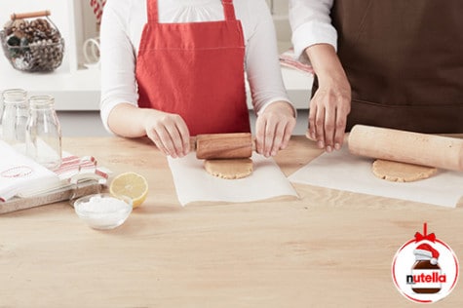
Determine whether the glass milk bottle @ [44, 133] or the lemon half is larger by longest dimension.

The glass milk bottle

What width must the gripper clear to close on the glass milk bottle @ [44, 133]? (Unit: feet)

About 0.2ft

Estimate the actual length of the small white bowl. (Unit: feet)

About 0.3ft

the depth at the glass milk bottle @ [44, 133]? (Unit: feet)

About 6.6ft

